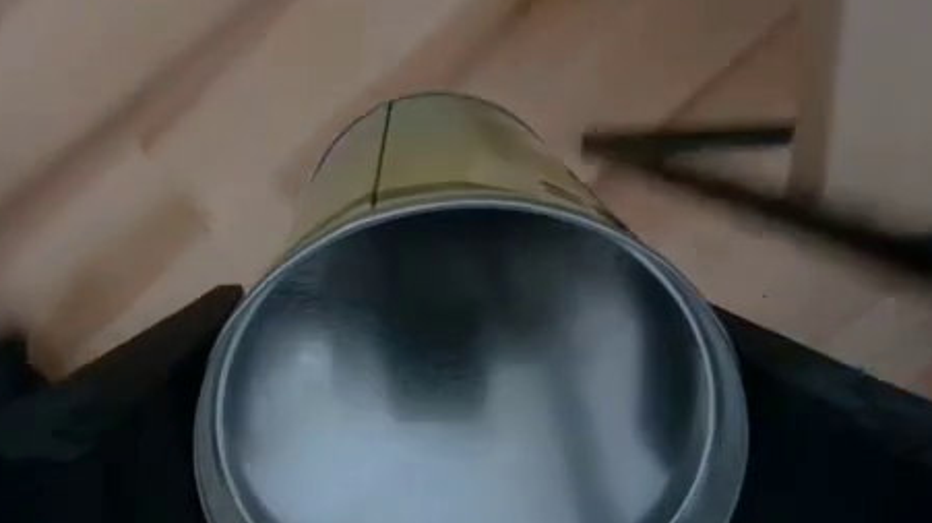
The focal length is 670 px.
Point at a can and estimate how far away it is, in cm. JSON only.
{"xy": [459, 393], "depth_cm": 10.6}
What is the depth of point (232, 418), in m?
0.094
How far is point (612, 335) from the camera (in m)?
0.102
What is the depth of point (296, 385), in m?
0.102
